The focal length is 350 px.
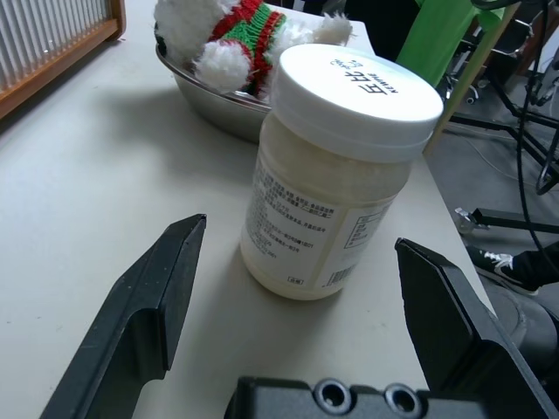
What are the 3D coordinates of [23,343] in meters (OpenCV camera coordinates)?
(-0.099, 0.051, 0.131)

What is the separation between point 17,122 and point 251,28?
168 mm

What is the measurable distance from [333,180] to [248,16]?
0.159 meters

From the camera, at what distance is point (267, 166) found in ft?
0.427

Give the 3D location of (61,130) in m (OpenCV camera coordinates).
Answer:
(-0.146, -0.054, 0.229)

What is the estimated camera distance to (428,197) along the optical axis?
256 mm

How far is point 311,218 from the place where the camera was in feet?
0.420

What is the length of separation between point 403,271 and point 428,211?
15.5 centimetres

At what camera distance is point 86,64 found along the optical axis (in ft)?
0.984

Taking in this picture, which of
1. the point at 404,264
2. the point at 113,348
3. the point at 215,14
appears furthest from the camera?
the point at 215,14

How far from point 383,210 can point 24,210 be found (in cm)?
17.9

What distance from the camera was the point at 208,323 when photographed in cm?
14.9

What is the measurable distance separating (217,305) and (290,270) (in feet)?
0.127

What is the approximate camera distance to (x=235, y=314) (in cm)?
15.4

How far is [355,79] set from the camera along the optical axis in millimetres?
122

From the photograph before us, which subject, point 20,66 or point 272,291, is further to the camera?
point 20,66

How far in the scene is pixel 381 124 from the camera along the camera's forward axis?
10.5cm

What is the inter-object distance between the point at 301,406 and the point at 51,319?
0.127m

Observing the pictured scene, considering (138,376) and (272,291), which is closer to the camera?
(138,376)

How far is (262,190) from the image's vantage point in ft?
0.446

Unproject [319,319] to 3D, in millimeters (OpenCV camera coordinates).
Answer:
(19, 50, 160)

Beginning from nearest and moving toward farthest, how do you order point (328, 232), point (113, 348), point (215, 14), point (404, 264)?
1. point (113, 348)
2. point (404, 264)
3. point (328, 232)
4. point (215, 14)
